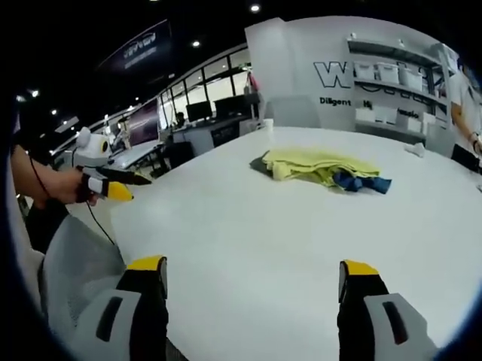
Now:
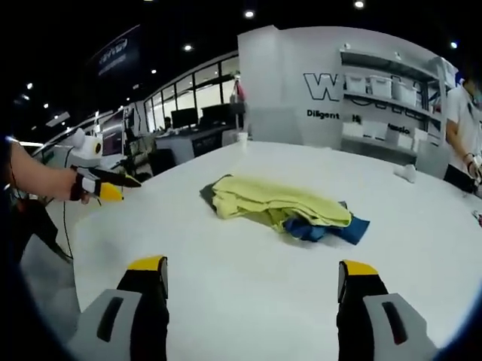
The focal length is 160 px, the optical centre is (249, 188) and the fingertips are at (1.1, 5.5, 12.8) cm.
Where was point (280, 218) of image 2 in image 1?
[327, 175]
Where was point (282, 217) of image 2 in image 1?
[329, 175]
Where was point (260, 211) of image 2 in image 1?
[310, 172]
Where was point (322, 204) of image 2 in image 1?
[357, 163]
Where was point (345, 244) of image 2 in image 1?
[377, 193]
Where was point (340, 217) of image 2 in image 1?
[373, 170]
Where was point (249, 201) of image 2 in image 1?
[299, 166]
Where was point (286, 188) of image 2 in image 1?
[326, 154]
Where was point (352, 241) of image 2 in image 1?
[381, 190]
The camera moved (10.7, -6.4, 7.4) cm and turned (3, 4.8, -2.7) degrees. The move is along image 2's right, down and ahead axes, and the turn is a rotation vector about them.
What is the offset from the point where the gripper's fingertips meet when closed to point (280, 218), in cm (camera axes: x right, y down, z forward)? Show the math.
Same point in image 1: (327, 175)
Lens distortion: too large to triangulate
Depth by eye ≈ 31.1 cm
Right of the camera ≈ 6.3 cm
Down from the camera ≈ 6.0 cm
From the fingertips = (right, down, depth) − fingertips = (6.3, 6.0, 31.1) − (1.1, 5.5, 12.8) = (5.2, 0.5, 18.3) cm
Between the fingers? no
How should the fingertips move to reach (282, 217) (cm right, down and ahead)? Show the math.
Same point in image 1: (329, 175)
Lens distortion: too large to triangulate
Depth by eye ≈ 30.9 cm
Right of the camera ≈ 6.5 cm
Down from the camera ≈ 5.8 cm
From the fingertips = (right, down, depth) − fingertips = (6.5, 5.8, 30.9) − (1.1, 5.5, 12.8) = (5.4, 0.3, 18.1) cm
Between the fingers? no
